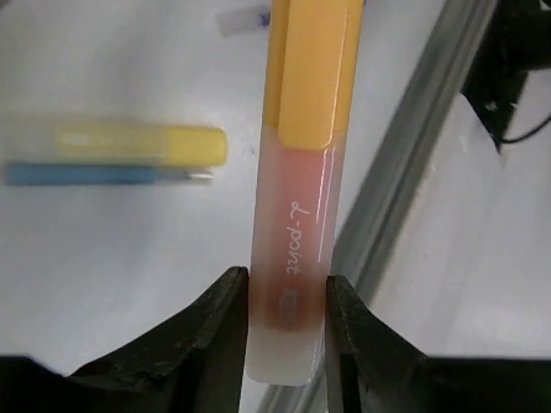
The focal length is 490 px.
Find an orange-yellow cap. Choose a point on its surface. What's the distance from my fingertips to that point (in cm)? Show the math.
Where the fingertips would meet: at (285, 282), depth ≈ 14.9 cm
Orange-yellow cap: at (315, 63), depth ≈ 12.5 cm
Ahead = object depth − fingertip depth = 12.5 − 14.9 = -2.4 cm
Right of the fingertips ≈ 0.9 cm
Down from the fingertips ≈ -5.9 cm
Distance = √(ahead² + right² + down²) = √((-2.4)² + 0.9² + (-5.9)²) = 6.4 cm
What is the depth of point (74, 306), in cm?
26.8
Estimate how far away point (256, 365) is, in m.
0.146
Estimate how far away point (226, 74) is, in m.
0.321
